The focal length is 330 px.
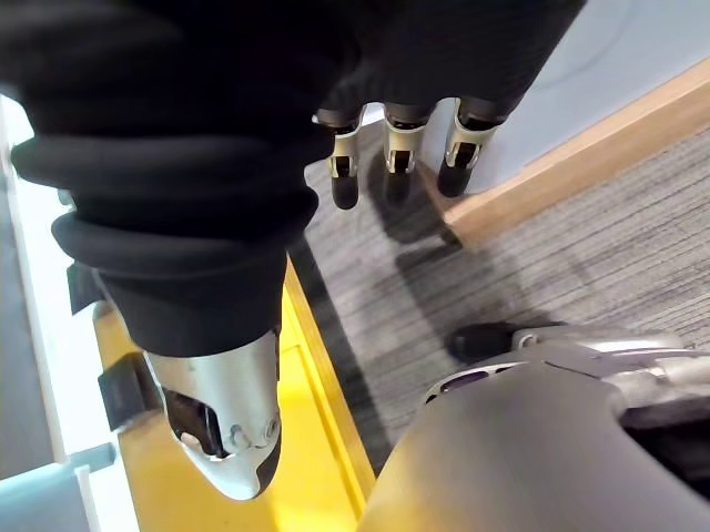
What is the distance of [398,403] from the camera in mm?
603

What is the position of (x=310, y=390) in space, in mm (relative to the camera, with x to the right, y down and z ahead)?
(-50, 152, 454)

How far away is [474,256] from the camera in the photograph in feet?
1.856

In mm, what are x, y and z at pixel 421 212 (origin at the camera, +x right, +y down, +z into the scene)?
(134, -121, 608)

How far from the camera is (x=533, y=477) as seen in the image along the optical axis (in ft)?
0.319

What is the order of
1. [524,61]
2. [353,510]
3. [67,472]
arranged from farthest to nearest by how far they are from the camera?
[67,472]
[353,510]
[524,61]

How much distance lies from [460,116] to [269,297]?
0.094 metres

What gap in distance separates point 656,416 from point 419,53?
171 millimetres

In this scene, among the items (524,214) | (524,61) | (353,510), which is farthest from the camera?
(524,214)

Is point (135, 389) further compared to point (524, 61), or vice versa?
point (135, 389)

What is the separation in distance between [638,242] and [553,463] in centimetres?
52.5

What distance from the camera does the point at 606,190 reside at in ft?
1.620

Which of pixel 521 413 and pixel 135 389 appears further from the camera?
pixel 135 389

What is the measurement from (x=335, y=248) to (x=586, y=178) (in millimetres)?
421

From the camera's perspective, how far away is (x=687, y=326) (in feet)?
1.458

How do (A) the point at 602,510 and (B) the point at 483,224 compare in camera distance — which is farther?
(B) the point at 483,224

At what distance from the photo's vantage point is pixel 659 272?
0.461 metres

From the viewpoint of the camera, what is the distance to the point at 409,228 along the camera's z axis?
615 mm

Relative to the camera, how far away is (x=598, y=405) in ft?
0.398

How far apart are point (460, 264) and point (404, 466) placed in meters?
0.487

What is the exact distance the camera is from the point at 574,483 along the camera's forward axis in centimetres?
9.0

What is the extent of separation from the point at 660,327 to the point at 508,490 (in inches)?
20.73

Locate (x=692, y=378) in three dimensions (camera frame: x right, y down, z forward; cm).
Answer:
(14.7, 4.3, 14.1)
